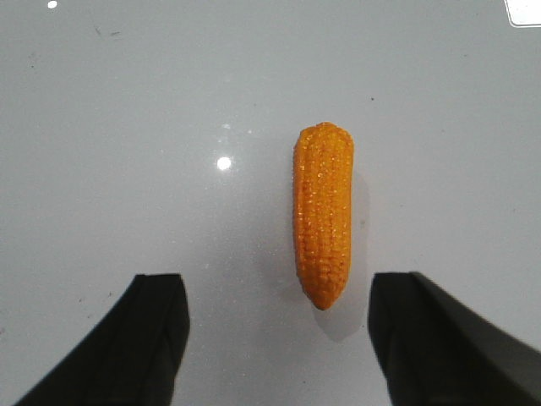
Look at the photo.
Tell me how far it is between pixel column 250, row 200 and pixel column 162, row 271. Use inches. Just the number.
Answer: 3.5
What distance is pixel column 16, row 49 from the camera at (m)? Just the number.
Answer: 0.457
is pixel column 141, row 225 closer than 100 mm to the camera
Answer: no
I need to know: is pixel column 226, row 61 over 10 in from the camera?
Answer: yes
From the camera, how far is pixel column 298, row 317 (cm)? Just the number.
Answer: 29.4
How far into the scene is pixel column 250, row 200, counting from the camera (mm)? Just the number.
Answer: 340
